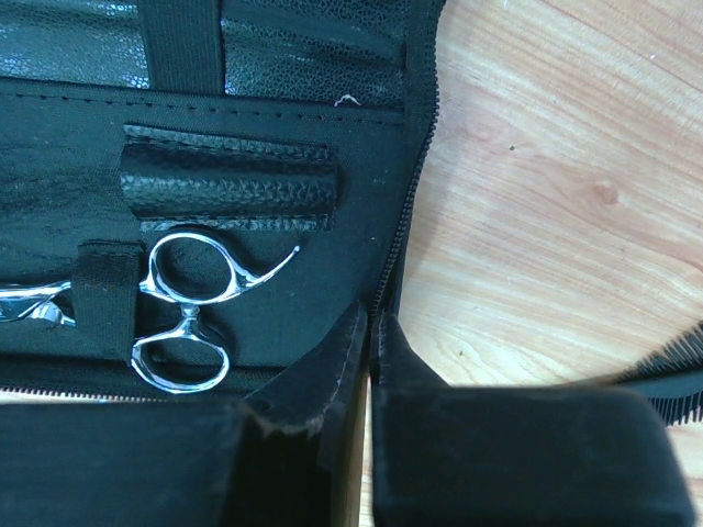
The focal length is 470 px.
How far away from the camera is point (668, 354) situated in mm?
164

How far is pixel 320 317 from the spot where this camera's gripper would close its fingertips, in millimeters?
16

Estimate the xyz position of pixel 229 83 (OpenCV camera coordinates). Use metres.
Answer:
(-0.031, -0.046, 0.123)

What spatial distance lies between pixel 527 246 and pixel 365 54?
0.249 ft

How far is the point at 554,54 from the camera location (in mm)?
120

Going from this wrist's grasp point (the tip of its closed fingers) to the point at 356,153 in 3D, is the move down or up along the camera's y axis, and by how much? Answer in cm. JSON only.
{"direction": "up", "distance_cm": 4.7}

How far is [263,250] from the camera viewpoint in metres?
0.14

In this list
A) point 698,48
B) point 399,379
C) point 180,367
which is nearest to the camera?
point 399,379

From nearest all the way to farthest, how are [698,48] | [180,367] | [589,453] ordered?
[589,453]
[698,48]
[180,367]

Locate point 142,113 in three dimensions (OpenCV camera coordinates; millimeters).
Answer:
(-54, -39, 126)

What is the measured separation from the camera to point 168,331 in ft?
0.50

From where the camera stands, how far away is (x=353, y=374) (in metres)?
0.10

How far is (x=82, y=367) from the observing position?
0.16 metres

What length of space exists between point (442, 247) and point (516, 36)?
0.205 ft

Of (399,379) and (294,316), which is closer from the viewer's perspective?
(399,379)

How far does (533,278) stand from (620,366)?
0.181ft

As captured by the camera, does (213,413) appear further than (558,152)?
No

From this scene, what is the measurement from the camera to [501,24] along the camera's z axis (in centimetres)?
11.7

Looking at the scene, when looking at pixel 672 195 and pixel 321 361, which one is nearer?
pixel 321 361

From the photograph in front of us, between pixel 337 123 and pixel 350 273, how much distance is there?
4.5cm

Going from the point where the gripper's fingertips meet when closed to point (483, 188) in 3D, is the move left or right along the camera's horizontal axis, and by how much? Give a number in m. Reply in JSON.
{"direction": "right", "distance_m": 0.033}

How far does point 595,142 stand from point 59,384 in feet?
0.61

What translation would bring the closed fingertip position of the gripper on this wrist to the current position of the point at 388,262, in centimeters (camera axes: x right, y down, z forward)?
(0.5, -1.7, -0.8)

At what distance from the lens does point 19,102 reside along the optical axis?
12.7 cm

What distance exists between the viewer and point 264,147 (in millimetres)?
129

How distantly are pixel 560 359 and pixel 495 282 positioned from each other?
0.04m

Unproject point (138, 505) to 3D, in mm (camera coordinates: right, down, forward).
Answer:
(-13, 15, 31)
